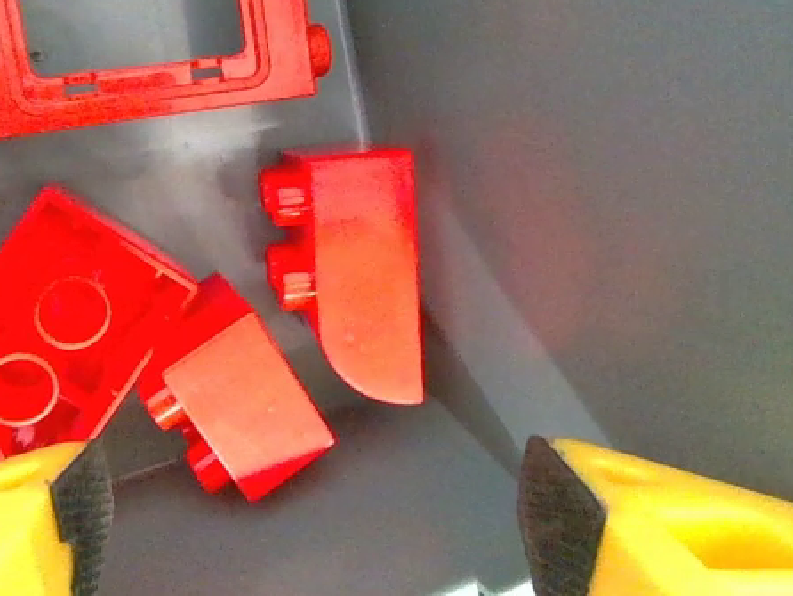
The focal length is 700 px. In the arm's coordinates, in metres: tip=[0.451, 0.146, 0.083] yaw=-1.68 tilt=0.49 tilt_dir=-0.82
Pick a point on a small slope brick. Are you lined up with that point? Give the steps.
Small slope brick: at (244, 408)
Where the gripper would land: (254, 397)
Offset right in the picture ~ -0.002 m
Offset up in the picture ~ -0.002 m
Picture right, in the arm's axes = (cos(yaw), sin(yaw)) = (cos(-1.68), sin(-1.68)) = (-0.109, -0.994)
Picture up, in the arm's axes = (-sin(yaw), cos(yaw)) = (0.994, -0.109)
Move = offset right * picture right + offset up * picture up = -0.002 * (-0.109, -0.994) + (-0.002) * (0.994, -0.109) = (-0.002, 0.002) m
New position = tip + move = (0.451, 0.146) + (-0.002, 0.002) = (0.449, 0.148) m
Length of the move = sqrt((-0.002)**2 + 0.002**2) = 0.003 m
Lined up (within 0.02 m)? 0.003 < 0.02, so yes
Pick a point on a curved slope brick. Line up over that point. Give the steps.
Curved slope brick: at (356, 267)
Where the gripper would land: (254, 397)
Offset right in the picture ~ 0.021 m
Offset up in the picture ~ 0.021 m
Picture right, in the arm's axes = (cos(yaw), sin(yaw)) = (cos(-1.68), sin(-1.68)) = (-0.109, -0.994)
Picture up, in the arm's axes = (-sin(yaw), cos(yaw)) = (0.994, -0.109)
Move = offset right * picture right + offset up * picture up = 0.021 * (-0.109, -0.994) + 0.021 * (0.994, -0.109) = (0.019, -0.023) m
New position = tip + move = (0.451, 0.146) + (0.019, -0.023) = (0.470, 0.123) m
Length of the move = sqrt(0.019**2 + (-0.023)**2) = 0.030 m
Lined up before the move (within 0.02 m)? 0.030 >= 0.02, so no
